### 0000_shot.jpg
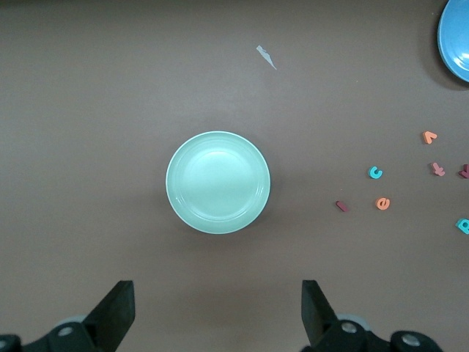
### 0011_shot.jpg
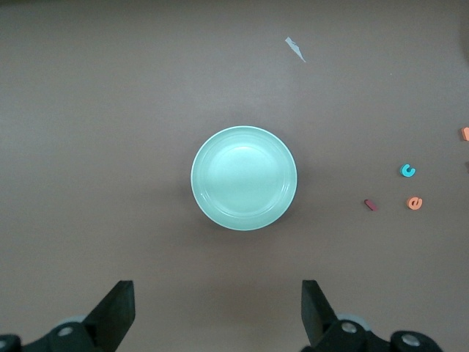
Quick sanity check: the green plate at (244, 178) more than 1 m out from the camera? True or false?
false
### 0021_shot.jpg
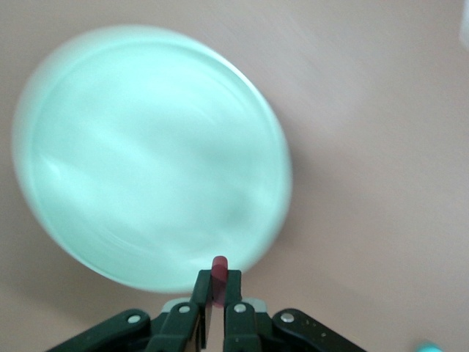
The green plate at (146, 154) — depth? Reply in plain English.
From where the picture was taken, the green plate at (146, 154) is about 0.223 m away.
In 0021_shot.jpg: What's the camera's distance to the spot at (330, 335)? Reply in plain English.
Seen from the camera, the spot at (330, 335) lies at a depth of 0.099 m.
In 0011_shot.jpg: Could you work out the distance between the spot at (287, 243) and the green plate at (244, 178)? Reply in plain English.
Between the spot at (287, 243) and the green plate at (244, 178), the distance is 0.158 m.
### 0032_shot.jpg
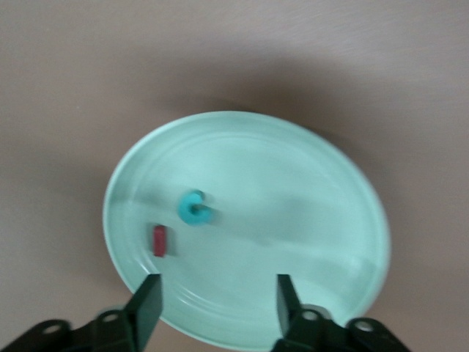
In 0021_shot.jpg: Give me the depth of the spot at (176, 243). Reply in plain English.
The distance from the camera to the spot at (176, 243) is 0.241 m.
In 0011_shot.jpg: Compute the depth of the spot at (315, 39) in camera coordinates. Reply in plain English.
In camera coordinates, the spot at (315, 39) has a depth of 0.510 m.
